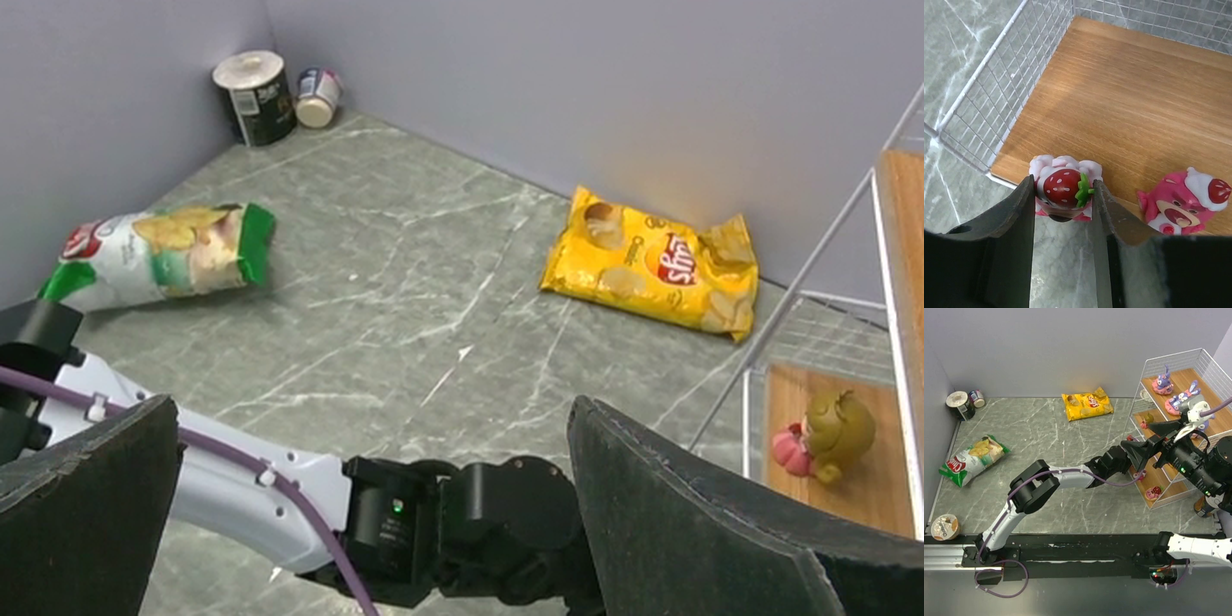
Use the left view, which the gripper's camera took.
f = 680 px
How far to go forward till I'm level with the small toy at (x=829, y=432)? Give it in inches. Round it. Approx. 4 inches.
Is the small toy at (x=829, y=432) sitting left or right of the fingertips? Right.
